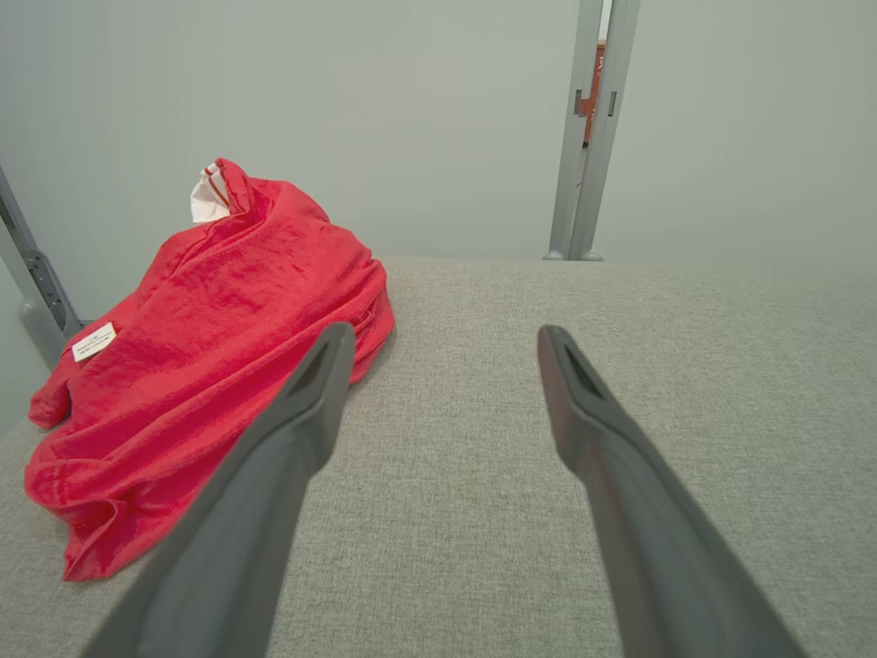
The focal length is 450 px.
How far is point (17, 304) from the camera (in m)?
0.635
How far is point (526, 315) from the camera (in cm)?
36.5
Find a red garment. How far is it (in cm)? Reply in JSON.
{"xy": [263, 275], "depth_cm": 30.1}
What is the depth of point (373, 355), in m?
0.306
